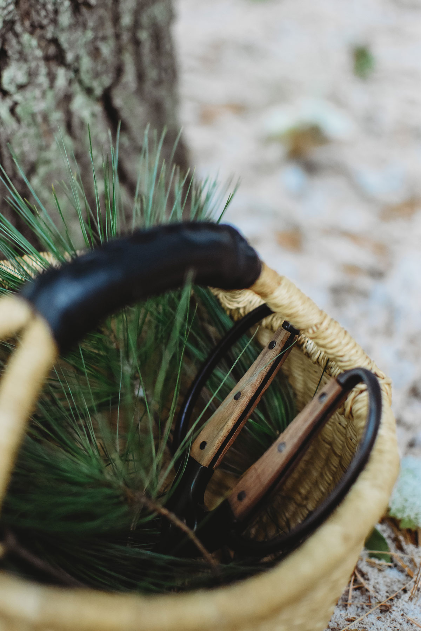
Q: How much greater is the camera distance to pixel column 232, row 411 than to pixel column 78, row 542 in millimeters?
A: About 69 mm
Q: How much greater is the camera distance to pixel column 262, row 331 than to pixel column 178, row 277 in millimeters?
A: About 182 mm
Q: Camera distance of the brown twig at column 173, row 521 in millimeters?
A: About 400 mm
Q: The black leather handle grip at column 139, row 273 to the brown twig at column 173, row 521, how far in millimeters?
A: About 156 mm
Q: Let me check the distance from pixel column 178, row 277 to pixel column 262, row 331. (in millimeters)
A: About 195 mm
Q: Distance of the black leather handle grip at column 139, row 273 from the lens in millimeters?
A: About 349 mm
Q: what's the real distance pixel column 78, row 542 to pixel column 232, row 411
(in millimeters)
A: About 139 mm
